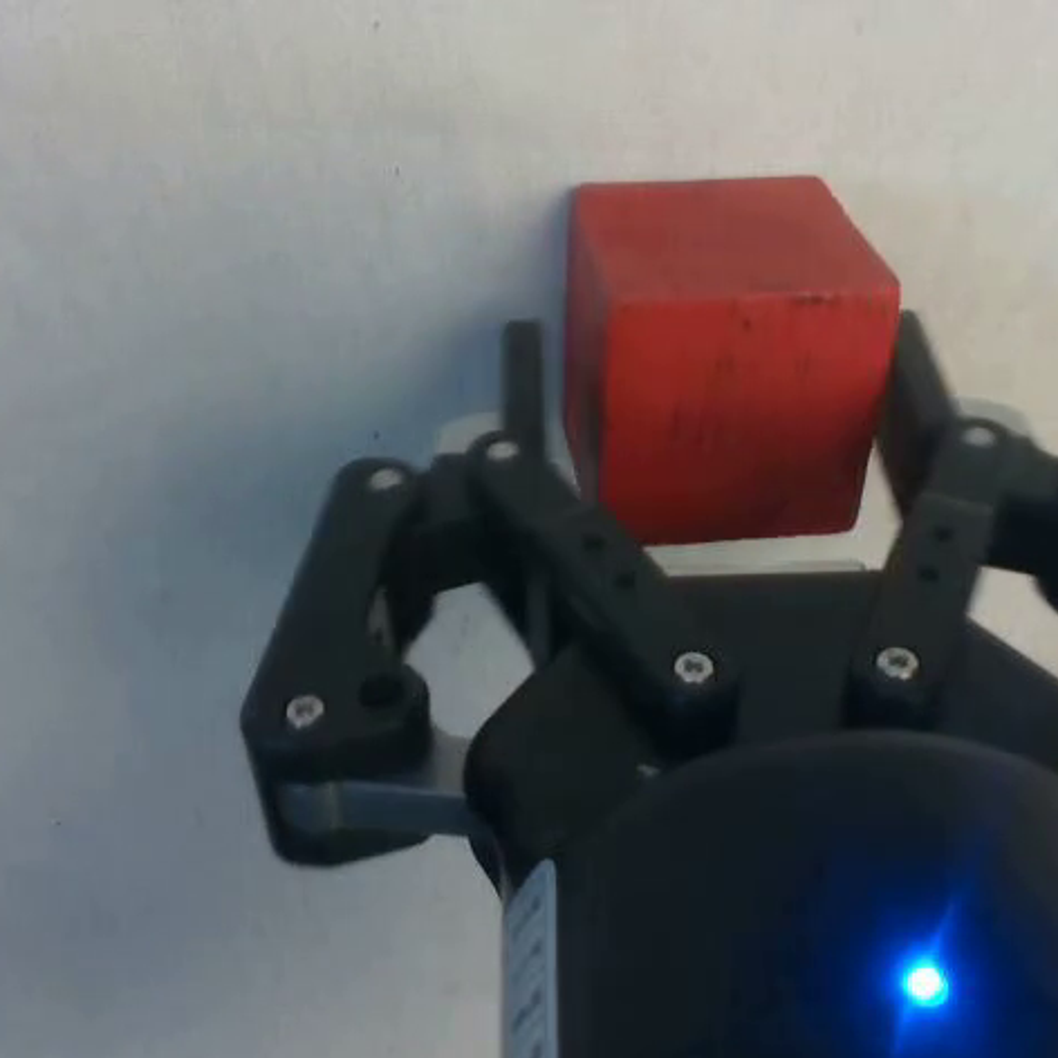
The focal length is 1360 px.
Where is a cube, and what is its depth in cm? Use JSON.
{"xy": [725, 359], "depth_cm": 21.5}
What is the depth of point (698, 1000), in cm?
10.3
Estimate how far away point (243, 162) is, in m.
0.25
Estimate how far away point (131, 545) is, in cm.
29.3
